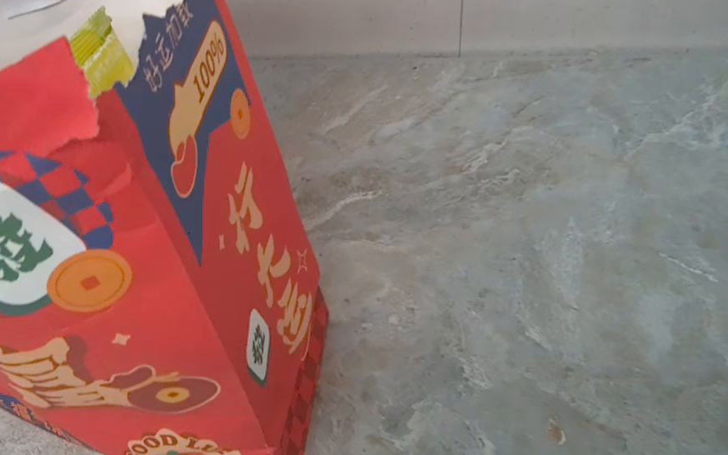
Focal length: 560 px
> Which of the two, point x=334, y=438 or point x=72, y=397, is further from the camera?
point x=334, y=438
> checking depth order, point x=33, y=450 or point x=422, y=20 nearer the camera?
point x=33, y=450
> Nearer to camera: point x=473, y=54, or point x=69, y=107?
point x=69, y=107
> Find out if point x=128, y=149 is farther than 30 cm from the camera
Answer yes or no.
no
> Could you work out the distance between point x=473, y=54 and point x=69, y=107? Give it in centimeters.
49.5 cm
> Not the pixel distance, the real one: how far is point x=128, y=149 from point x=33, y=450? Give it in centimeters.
28.0 cm
